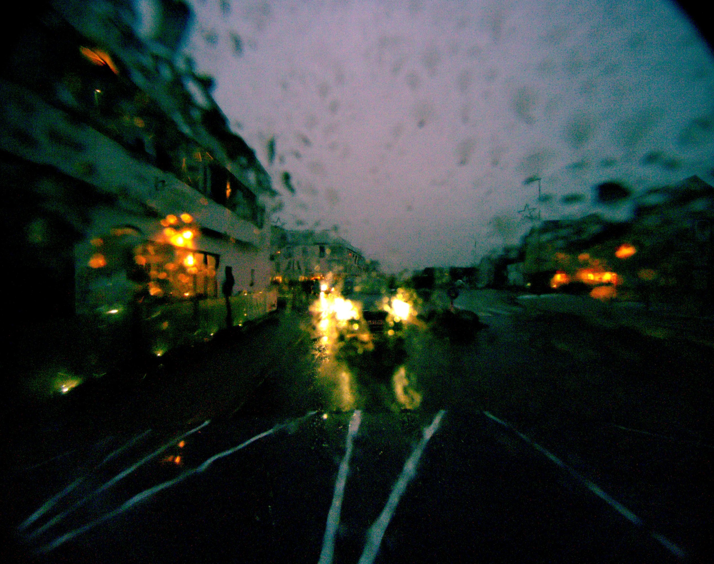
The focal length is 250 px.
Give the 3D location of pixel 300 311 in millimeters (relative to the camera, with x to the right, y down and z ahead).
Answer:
(-3097, 1422, 13478)

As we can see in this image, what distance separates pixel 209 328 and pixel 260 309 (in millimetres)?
2732

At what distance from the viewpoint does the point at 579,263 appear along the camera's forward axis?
34563 millimetres

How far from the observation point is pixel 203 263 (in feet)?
34.9

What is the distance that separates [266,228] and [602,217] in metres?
46.2

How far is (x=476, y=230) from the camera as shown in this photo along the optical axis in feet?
24.2

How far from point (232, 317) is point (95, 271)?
2.80 meters

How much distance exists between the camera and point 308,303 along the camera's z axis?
53.4 feet

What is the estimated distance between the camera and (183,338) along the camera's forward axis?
4.71 metres

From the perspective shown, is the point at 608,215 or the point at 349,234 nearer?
the point at 608,215

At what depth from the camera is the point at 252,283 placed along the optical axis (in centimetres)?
1373

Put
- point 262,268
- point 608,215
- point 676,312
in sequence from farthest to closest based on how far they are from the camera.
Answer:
point 608,215 > point 262,268 > point 676,312

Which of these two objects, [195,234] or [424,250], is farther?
[195,234]

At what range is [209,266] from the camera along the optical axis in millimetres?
10134

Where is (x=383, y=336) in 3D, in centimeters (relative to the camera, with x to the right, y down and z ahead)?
(62, 128, 621)

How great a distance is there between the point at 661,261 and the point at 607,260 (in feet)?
13.9

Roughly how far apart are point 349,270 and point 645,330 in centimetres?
5634

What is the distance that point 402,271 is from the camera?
1926 inches

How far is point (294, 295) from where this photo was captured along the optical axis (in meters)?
15.3

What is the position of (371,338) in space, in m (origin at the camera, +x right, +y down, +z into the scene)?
(0.31, 1.32, 6.17)

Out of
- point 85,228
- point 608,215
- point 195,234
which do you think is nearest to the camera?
point 85,228

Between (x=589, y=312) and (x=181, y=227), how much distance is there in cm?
1607
